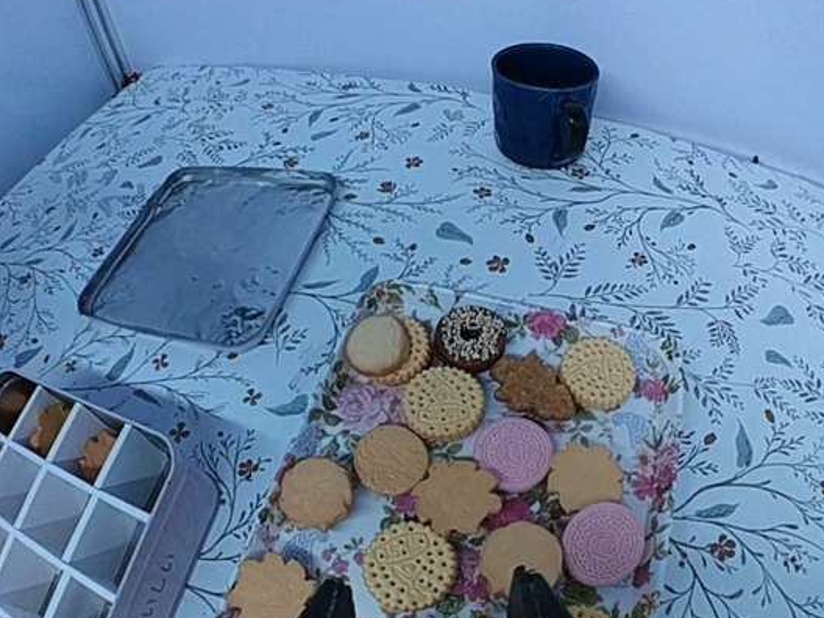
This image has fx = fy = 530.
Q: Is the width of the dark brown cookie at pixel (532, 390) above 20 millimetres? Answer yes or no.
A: Yes
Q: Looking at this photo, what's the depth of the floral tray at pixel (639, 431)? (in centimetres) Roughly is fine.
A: Its depth is about 29 centimetres.
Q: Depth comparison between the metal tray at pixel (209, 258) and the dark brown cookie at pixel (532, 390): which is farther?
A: The more distant is the metal tray.
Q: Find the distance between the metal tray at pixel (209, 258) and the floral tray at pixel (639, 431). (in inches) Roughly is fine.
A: Close to 13 inches.
